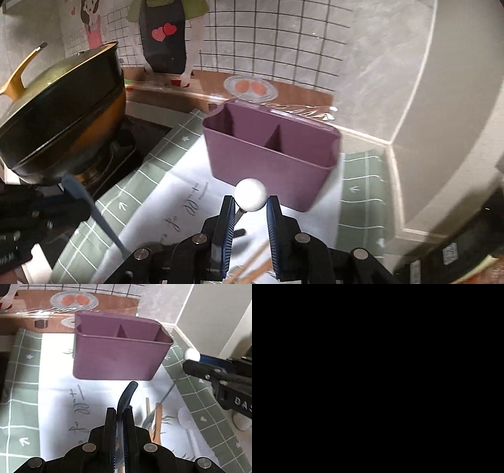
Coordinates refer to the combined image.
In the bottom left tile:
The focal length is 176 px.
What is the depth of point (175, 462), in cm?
6.1
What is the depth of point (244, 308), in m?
0.29
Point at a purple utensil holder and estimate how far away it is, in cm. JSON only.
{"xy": [120, 350], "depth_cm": 31.2}
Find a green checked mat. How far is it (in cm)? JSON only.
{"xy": [23, 379], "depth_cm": 29.6}
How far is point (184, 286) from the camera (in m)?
0.44
